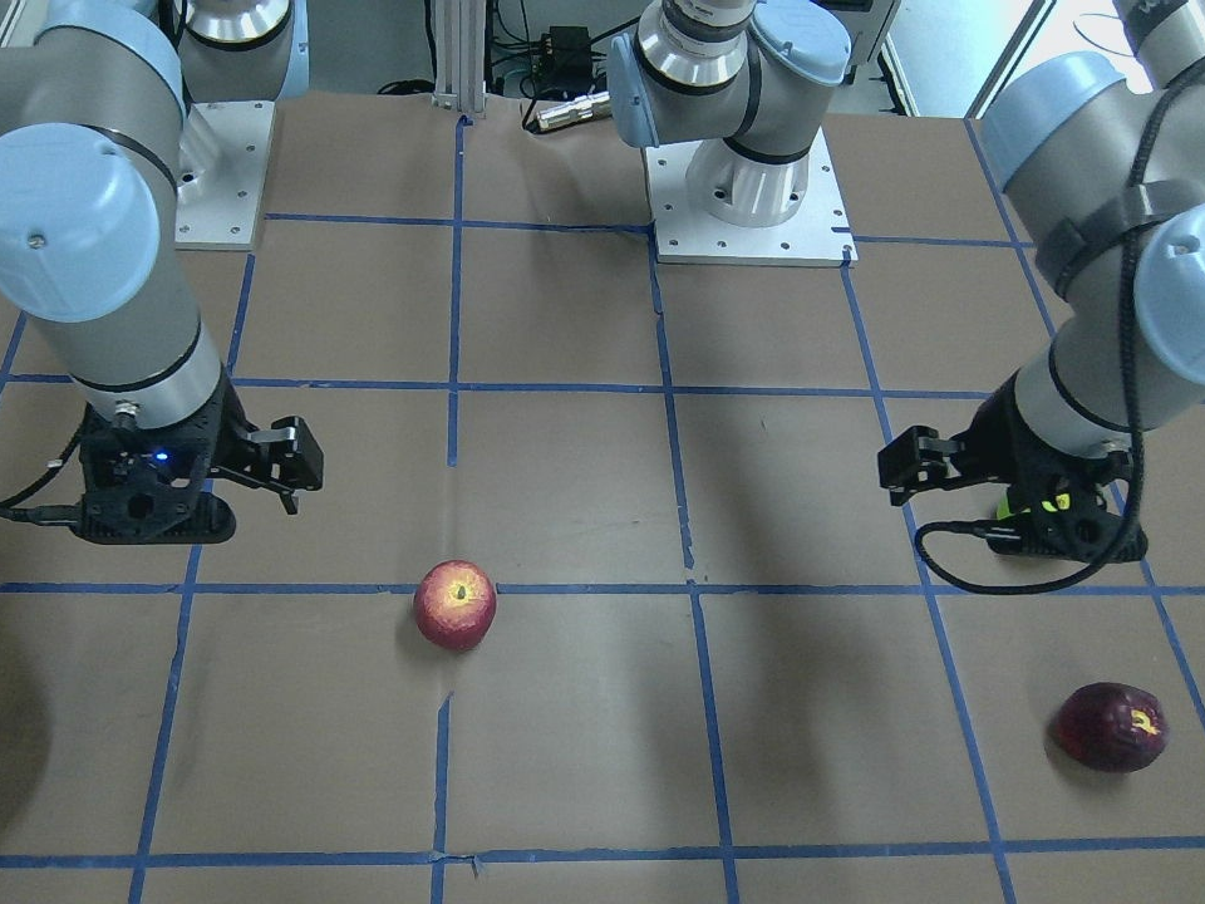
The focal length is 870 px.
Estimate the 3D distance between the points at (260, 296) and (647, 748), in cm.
66.0
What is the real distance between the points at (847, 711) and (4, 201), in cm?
76.6
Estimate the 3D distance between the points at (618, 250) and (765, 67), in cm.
26.2
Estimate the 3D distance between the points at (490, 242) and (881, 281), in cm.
48.7
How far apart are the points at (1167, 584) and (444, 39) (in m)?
1.023
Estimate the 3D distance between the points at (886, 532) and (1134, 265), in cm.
51.4
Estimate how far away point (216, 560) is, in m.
0.857
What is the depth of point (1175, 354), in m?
0.417
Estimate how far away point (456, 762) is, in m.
0.774
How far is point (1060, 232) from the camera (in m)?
0.458
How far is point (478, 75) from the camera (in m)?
1.153
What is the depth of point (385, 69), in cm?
227.1
